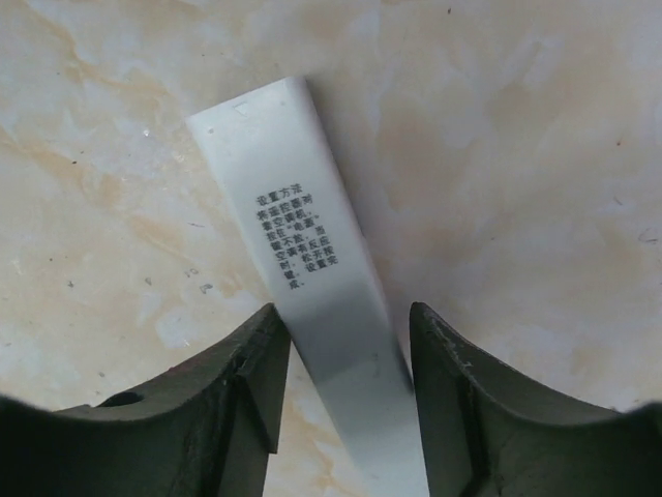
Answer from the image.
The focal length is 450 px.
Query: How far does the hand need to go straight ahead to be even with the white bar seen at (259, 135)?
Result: 10 millimeters
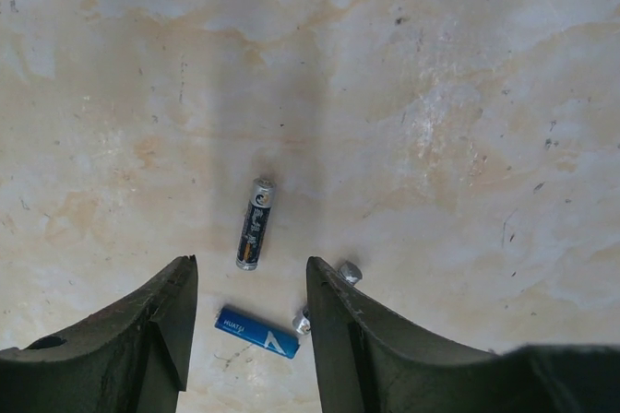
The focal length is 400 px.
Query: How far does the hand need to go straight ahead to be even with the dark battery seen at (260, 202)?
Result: 28 millimeters
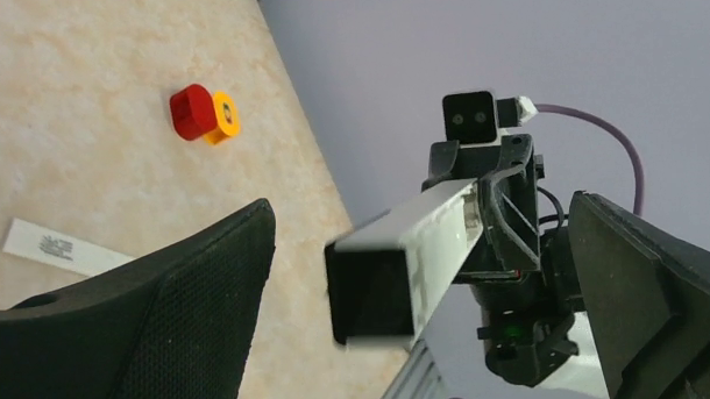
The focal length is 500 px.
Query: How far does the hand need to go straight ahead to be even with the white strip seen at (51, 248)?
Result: 116 millimeters
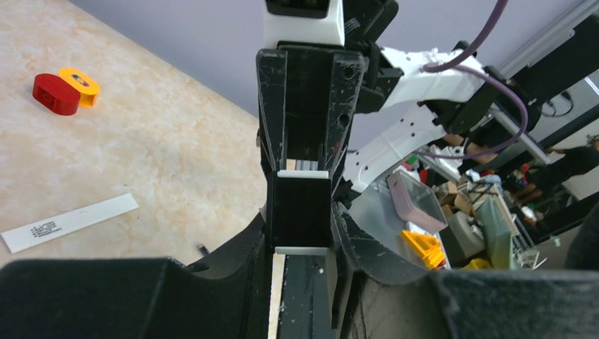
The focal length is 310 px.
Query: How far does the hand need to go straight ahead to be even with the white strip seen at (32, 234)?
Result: 92 millimeters
